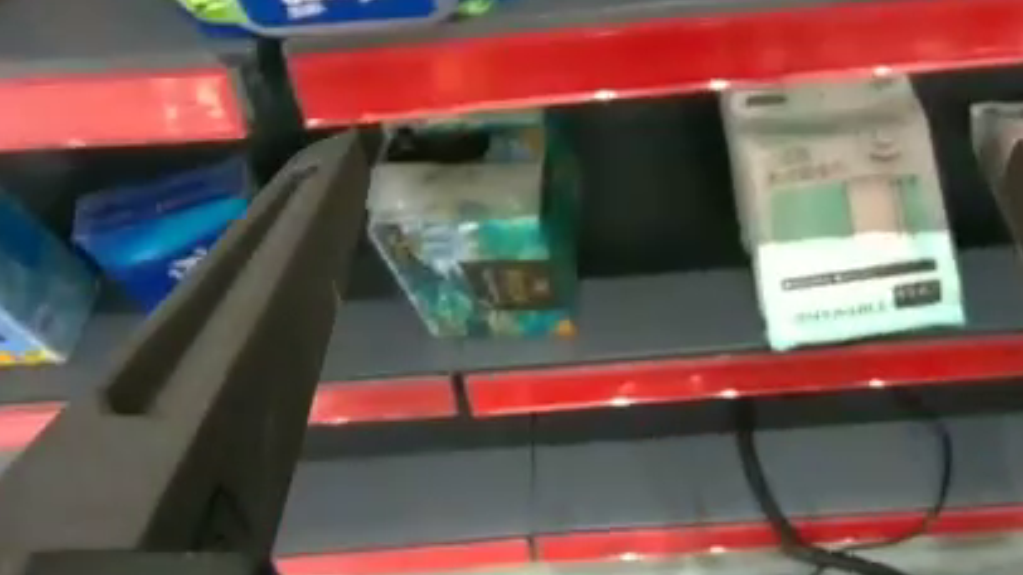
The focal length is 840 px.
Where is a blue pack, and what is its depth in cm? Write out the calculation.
Location: (152, 225)
Opposite edges: (103, 266), (203, 166)
Span in pixels = √((203 - 103)² + (266 - 166)²) = 141 px
Actual span ≈ 12.6 cm
Depth = focal length × actual span / span in pixels = 840 × 12.6 / 141 = 75.1 cm
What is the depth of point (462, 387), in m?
0.745
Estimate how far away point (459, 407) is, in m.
0.754
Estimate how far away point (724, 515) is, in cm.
99.8
